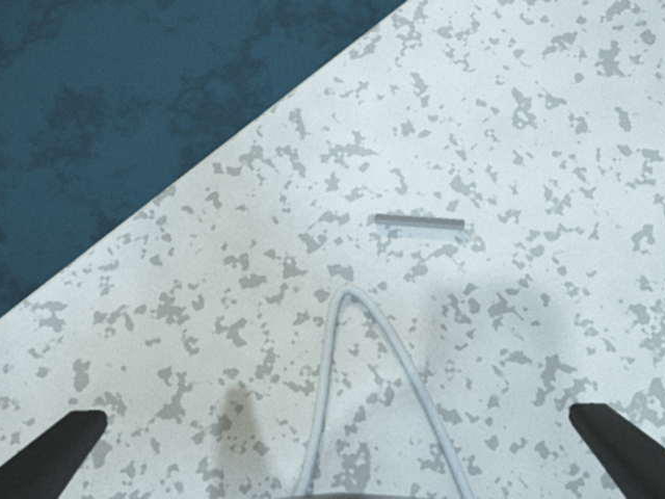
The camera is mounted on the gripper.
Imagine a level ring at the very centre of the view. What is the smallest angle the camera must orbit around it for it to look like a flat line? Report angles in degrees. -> approx. 74 deg
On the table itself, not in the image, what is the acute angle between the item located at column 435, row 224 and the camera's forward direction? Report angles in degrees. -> approx. 81 deg
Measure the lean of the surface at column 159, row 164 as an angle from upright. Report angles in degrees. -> approx. 90 deg
